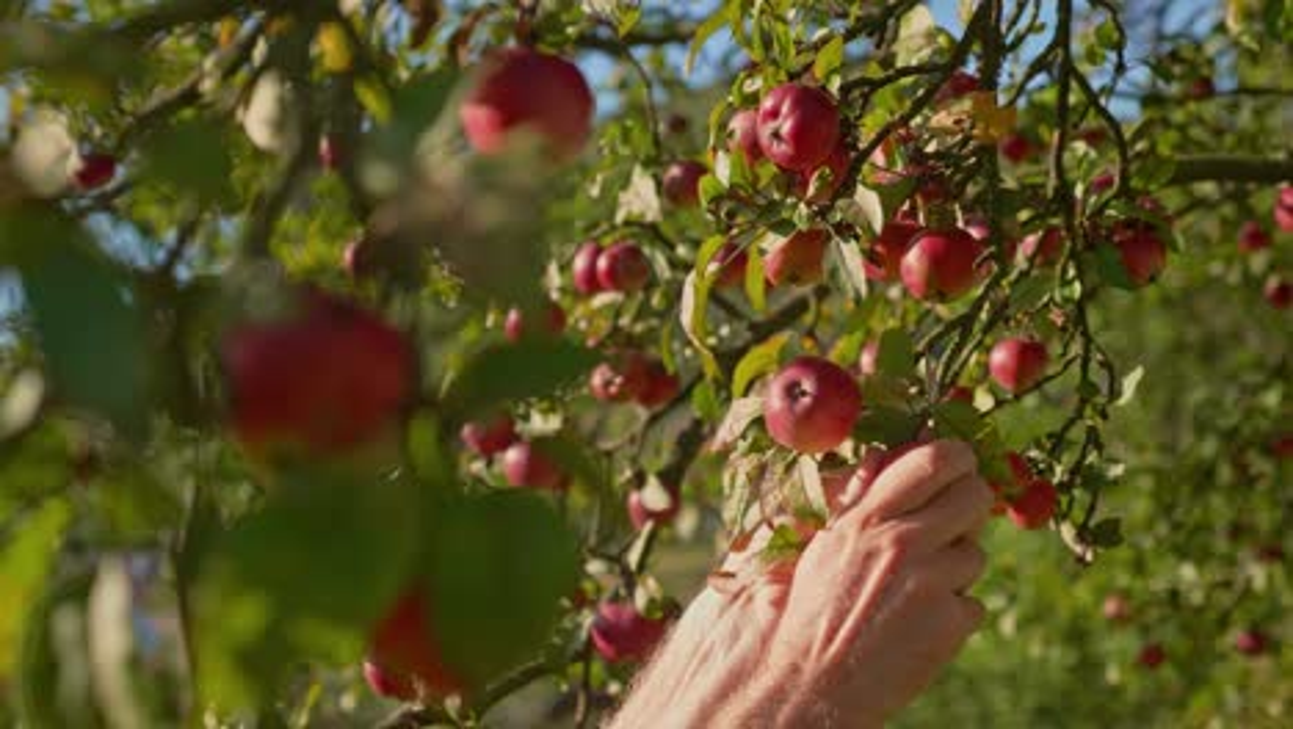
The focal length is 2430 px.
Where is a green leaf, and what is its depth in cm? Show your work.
Position in the image: (498, 581)
Edge pixels: (471, 683), (520, 492)
Size in the image = sqrt((520 - 471)**2 + (683 - 492)**2) = 197 px
Physical size ~ 7.2 cm
Depth = focal length * physical size / size in the image = 2430 * 7.2 / 197 = 88.8 cm
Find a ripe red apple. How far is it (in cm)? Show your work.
Position in the image: (316, 376)
Edge pixels: (230, 390), (413, 363)
Size in the image = sqrt((413 - 230)**2 + (390 - 363)**2) = 185 px
Physical size ~ 6.5 cm
Depth = focal length * physical size / size in the image = 2430 * 6.5 / 185 = 85.4 cm
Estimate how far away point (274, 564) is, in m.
0.824
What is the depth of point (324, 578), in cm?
81.8
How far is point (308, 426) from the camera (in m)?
0.855
